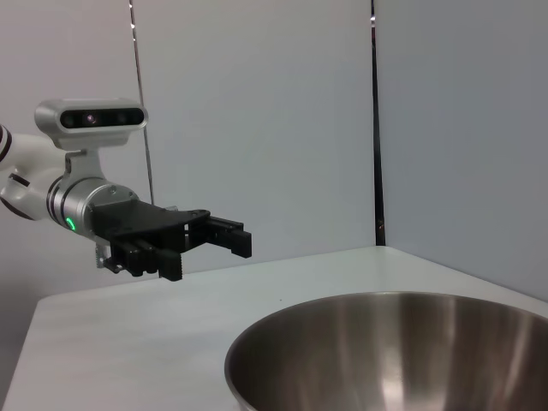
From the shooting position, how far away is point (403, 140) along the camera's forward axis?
2.915 feet

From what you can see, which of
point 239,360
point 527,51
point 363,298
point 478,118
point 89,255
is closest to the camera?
point 239,360

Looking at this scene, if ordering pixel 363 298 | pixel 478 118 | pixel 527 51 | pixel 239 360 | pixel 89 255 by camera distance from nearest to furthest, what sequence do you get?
pixel 239 360
pixel 363 298
pixel 527 51
pixel 478 118
pixel 89 255

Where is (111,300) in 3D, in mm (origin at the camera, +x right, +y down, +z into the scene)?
(-244, 137, 756)

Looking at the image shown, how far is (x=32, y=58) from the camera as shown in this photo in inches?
29.70

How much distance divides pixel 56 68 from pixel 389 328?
2.033ft

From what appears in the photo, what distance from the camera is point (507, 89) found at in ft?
2.185

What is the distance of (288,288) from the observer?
30.27 inches

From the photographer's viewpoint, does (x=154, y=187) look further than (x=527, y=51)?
Yes

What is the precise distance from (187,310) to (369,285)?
0.265 meters

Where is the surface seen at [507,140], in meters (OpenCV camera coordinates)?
(0.294, -0.085, 0.677)

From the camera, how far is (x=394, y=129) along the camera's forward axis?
91.2 centimetres

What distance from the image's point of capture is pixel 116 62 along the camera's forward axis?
2.598 ft

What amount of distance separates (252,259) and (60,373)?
42.9cm

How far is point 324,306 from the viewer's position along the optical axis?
1.384ft

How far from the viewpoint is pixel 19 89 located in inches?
29.73

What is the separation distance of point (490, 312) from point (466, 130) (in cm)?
42.1

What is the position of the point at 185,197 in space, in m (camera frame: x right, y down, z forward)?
(-0.157, -0.016, 0.859)

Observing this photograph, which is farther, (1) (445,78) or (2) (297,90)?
(2) (297,90)

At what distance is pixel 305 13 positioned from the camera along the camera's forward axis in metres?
0.875

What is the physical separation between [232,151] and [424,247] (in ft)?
1.189

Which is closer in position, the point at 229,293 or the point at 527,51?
the point at 527,51

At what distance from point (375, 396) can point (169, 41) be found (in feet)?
2.054
